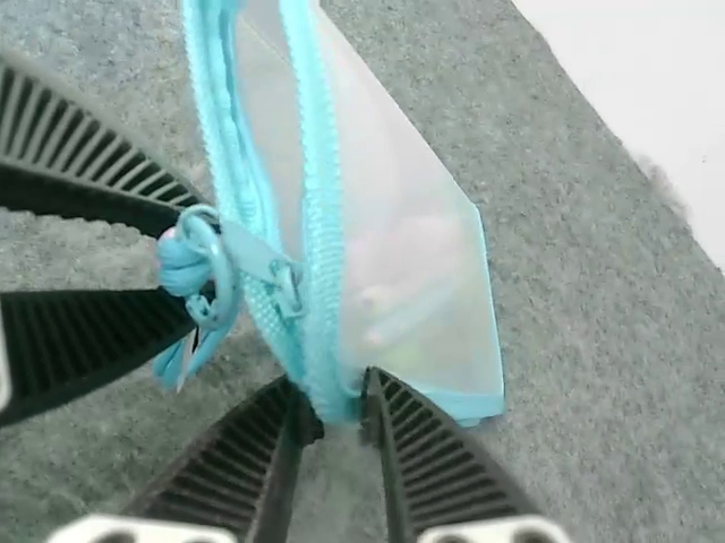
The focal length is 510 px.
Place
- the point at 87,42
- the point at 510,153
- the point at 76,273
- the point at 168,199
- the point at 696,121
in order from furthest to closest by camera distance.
the point at 696,121, the point at 510,153, the point at 87,42, the point at 76,273, the point at 168,199

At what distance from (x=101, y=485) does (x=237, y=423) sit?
0.150 metres

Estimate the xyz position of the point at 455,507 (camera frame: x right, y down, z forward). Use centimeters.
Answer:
(1.2, 3.6, 7.7)

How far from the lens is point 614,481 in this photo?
0.962 ft

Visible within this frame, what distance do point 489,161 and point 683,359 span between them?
18.8cm

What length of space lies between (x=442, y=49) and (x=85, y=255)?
0.265 m

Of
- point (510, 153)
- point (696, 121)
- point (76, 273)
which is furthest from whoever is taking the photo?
point (696, 121)

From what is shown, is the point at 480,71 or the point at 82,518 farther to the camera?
the point at 480,71

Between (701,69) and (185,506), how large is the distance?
1.437 feet

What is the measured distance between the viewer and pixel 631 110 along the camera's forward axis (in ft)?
1.369

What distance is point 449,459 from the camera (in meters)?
0.088

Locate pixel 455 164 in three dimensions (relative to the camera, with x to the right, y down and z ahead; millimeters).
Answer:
(53, -69, 328)

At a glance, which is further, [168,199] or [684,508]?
[684,508]

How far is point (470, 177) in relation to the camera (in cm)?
32.9

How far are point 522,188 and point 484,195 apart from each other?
1.32 inches

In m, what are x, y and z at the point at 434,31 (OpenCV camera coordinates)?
(0.043, -0.170, 0.361)

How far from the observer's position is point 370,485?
24.0 cm

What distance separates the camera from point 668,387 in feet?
1.097

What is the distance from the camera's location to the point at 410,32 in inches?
13.85

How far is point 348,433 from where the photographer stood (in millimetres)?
243

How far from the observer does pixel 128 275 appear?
230 mm

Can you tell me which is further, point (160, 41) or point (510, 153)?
point (510, 153)

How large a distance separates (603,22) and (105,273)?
403 millimetres
